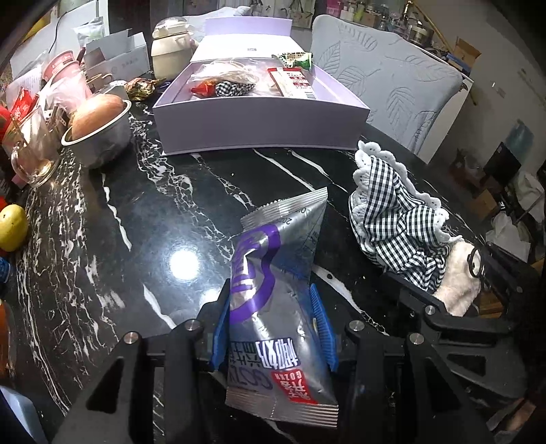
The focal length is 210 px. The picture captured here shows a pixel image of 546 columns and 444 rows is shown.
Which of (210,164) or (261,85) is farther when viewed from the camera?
(261,85)

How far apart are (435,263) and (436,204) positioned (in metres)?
0.039

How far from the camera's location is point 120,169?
0.584 ft

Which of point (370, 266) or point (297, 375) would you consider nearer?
point (297, 375)

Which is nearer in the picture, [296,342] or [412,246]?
[296,342]

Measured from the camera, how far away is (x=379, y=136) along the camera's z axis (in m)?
0.260

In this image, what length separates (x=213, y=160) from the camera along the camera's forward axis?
0.191m

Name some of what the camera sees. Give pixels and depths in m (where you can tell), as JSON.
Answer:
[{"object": "lemon", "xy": [12, 227]}, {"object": "glass cup", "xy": [31, 150]}, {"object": "open lilac box", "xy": [259, 126], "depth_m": 0.185}, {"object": "bun", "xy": [98, 111]}, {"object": "black marble table", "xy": [137, 239], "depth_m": 0.138}, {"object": "cream pot", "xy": [169, 51]}]

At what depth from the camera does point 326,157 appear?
0.684ft

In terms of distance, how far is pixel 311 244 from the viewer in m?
0.112

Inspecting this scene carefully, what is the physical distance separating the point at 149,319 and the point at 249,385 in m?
0.078

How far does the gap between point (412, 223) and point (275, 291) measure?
0.093m

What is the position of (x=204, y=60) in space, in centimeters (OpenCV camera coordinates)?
(-11.8, -29.6, 26.0)

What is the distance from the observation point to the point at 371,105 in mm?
430

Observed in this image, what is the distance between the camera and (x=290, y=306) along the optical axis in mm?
85

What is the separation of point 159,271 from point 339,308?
0.377 ft

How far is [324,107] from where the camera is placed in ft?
0.570

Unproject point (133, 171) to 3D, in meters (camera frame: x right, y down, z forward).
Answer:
(-0.144, -0.061, 0.177)
